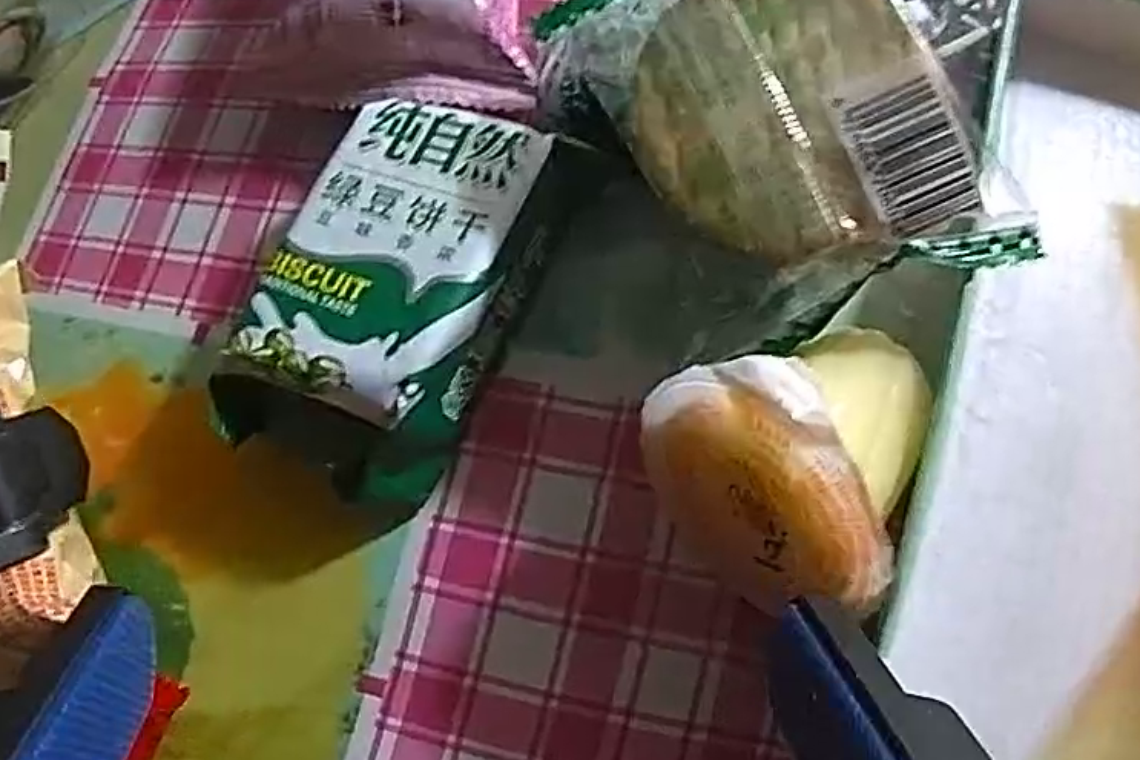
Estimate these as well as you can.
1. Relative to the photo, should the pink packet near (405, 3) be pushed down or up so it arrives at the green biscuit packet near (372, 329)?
down
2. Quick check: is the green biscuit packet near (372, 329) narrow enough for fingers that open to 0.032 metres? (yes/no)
no
